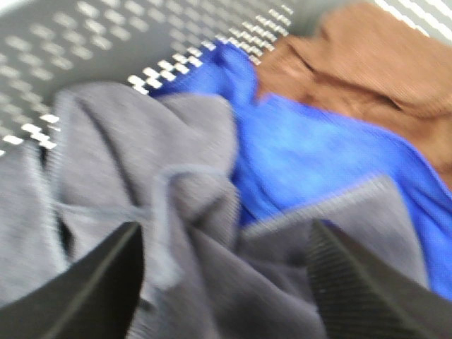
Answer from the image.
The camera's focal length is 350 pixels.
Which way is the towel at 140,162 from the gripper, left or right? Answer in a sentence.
To reach the towel at 140,162, the hand has to go left.
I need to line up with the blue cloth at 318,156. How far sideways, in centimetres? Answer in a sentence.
The side offset from the fingertips to the blue cloth at 318,156 works out to 5.9 cm to the right.
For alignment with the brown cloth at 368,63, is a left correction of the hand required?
No
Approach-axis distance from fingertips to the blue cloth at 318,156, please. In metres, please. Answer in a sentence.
The remaining forward travel before the fingers are even with the blue cloth at 318,156 is 0.096 m.
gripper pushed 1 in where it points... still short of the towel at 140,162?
Yes
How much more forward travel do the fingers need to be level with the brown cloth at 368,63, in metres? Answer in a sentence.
Ignoring sideways offset, the brown cloth at 368,63 is ahead of the fingertips along the tool axis by 0.119 m.
